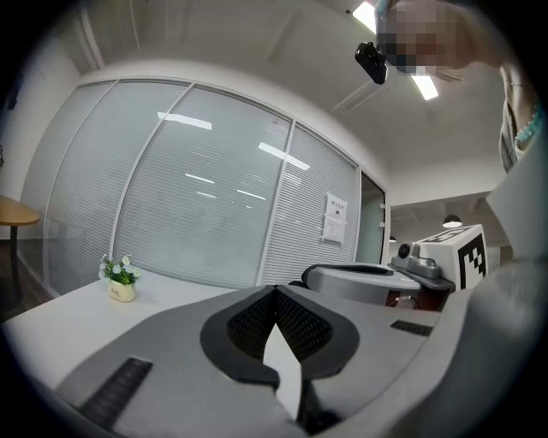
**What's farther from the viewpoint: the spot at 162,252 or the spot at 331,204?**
The spot at 331,204.

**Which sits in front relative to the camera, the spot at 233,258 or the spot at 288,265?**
The spot at 233,258.

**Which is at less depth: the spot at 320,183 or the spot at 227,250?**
The spot at 227,250.

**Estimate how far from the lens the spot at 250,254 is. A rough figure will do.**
Approx. 0.94 m.

